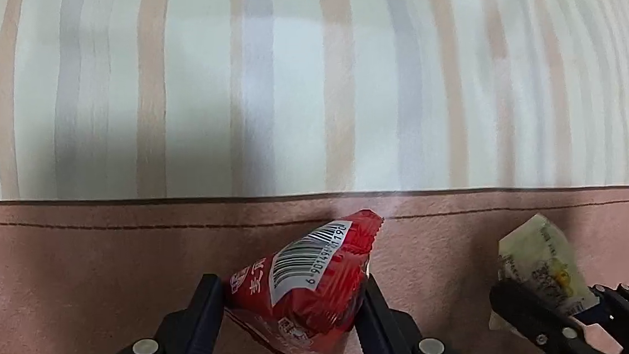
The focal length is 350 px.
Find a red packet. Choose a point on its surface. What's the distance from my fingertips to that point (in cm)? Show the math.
Where the fingertips would meet: pixel (282, 283), depth ≈ 13.1 cm
Red packet: pixel (297, 300), depth ≈ 9.0 cm
Forward = object depth − fingertip depth = 9.0 − 13.1 = -4.1 cm
Right of the fingertips ≈ 0.4 cm
Down from the fingertips ≈ -0.6 cm
Total distance = √(forward² + right² + down²) = √((-4.1)² + 0.4² + (-0.6)²) = 4.2 cm
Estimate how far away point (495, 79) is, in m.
0.146
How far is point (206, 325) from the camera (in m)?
0.089
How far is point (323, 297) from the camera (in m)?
0.089
